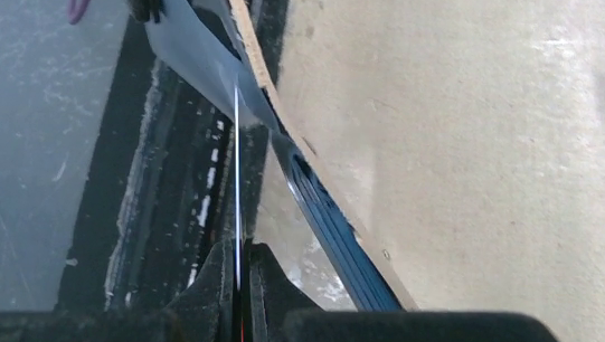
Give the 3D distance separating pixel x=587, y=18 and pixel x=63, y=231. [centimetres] ~34.8 cm.
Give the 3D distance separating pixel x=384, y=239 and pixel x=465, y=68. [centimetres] ~9.8 cm.
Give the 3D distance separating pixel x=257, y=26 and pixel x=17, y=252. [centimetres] ~25.3 cm.
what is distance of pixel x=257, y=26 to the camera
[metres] ~0.328 m.
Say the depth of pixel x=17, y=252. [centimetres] ~35.8 cm.
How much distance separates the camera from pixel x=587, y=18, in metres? ~0.242 m.
